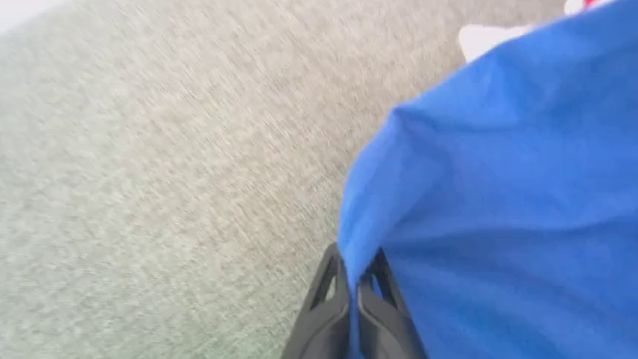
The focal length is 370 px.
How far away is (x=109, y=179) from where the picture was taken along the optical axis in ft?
0.517

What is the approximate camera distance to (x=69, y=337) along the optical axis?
13.0cm

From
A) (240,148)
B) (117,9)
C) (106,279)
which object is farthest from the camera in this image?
(117,9)

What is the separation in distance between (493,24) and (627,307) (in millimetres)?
143

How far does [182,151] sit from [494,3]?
0.562 ft

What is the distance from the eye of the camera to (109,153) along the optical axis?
16.4 centimetres

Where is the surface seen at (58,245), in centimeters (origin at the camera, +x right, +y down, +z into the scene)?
(-9.6, 2.5, 14.6)

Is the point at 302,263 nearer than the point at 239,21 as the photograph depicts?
Yes

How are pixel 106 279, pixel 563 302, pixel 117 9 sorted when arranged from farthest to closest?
pixel 117 9
pixel 106 279
pixel 563 302

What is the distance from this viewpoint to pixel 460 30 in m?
0.177

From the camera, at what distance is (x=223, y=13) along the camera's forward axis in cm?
20.0

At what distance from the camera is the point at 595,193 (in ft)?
0.392

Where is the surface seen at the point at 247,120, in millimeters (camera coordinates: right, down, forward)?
(-30, -25, 165)

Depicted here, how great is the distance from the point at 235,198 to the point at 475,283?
0.093 meters

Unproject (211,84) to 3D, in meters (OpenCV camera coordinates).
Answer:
(-0.048, -0.043, 0.177)

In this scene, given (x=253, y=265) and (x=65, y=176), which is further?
(x=65, y=176)

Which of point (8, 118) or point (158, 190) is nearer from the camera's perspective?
point (158, 190)

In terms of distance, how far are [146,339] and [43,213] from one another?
0.227 feet

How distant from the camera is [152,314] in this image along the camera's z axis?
0.130 meters

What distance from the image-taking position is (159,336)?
12.7cm

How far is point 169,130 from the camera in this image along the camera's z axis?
0.545 feet

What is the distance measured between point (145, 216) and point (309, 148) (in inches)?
2.66

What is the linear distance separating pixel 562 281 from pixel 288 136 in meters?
0.118
